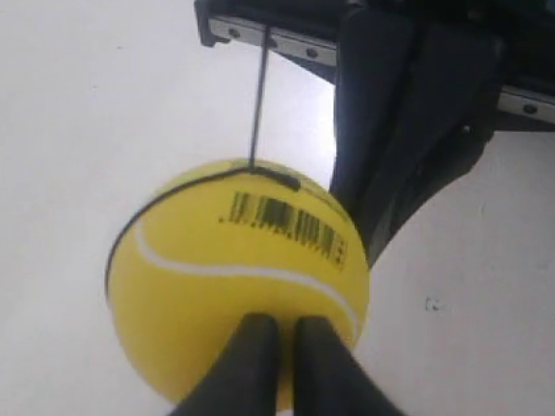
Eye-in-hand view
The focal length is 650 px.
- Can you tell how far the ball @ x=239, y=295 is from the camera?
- 125 millimeters
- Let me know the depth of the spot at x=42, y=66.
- 541 millimeters
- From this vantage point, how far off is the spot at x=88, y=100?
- 505 millimeters
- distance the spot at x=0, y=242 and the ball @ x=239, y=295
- 286 millimeters
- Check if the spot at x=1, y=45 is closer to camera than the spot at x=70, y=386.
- no
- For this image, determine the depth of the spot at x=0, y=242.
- 370 millimeters
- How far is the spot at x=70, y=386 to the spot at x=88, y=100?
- 268 millimeters
